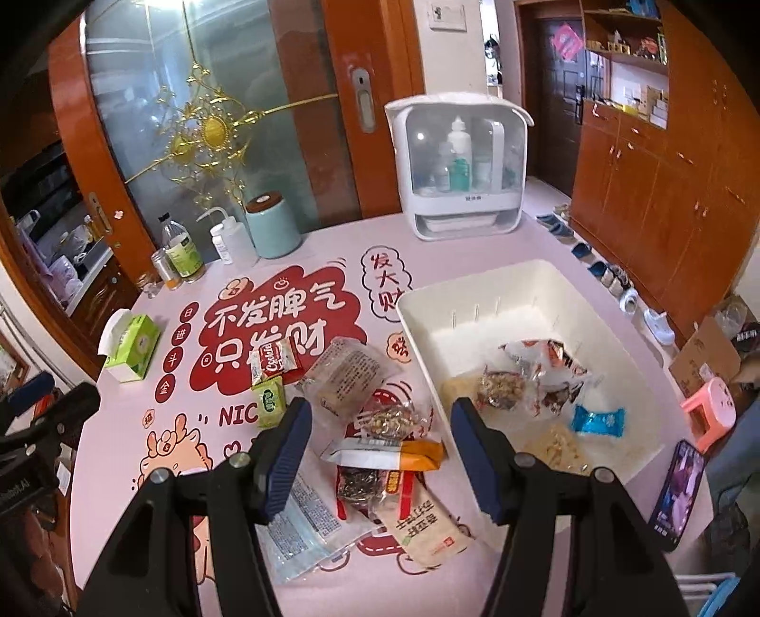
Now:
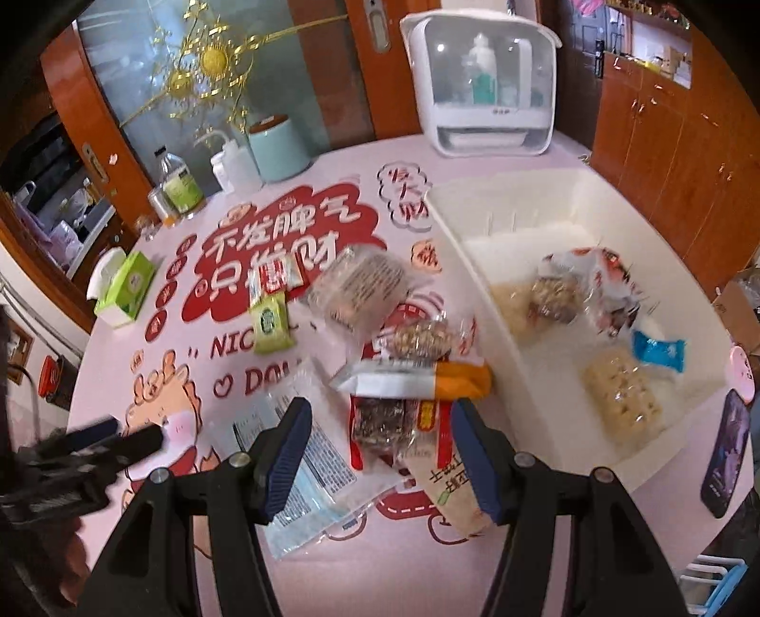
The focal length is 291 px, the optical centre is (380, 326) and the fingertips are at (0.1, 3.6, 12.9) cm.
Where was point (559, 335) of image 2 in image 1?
[504, 416]
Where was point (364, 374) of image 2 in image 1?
[346, 450]
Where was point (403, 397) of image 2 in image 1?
[376, 467]
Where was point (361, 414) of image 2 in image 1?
[345, 479]
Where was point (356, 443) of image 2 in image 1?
[341, 500]
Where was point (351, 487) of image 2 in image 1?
[338, 532]
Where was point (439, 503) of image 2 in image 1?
[404, 544]
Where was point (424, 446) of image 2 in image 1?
[390, 503]
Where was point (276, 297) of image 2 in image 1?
[275, 380]
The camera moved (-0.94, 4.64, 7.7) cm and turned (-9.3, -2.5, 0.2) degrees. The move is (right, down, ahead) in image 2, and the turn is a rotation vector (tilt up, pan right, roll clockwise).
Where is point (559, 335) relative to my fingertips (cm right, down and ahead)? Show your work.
Match in image 1: (504, 416)
Lens distortion: too large to triangulate
Depth by eye ≈ 23.9 cm
Right of the camera ≈ 17.0 cm
Down from the camera ≈ 0.8 cm
Offset = (right, down, depth) - fingertips = (17.0, 0.8, 23.9) - (0.1, 3.6, 12.9) = (16.9, -2.8, 11.0) cm
Between the fingers? no
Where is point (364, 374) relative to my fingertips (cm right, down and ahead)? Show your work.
Match in image 1: (346, 450)
Lens distortion: too large to triangulate
Depth by eye ≈ 23.5 cm
Right of the camera = (x - centre x) * depth / focal length = (364 - 380) * 23.5 / 291 = -1.3 cm
Down from the camera = (y - centre y) * depth / focal length = (374 - 326) * 23.5 / 291 = 3.9 cm
Offset = (right, down, depth) - fingertips = (-1.3, 3.9, 23.5) - (0.1, 3.6, 12.9) = (-1.4, 0.3, 10.6) cm
Between the fingers? no
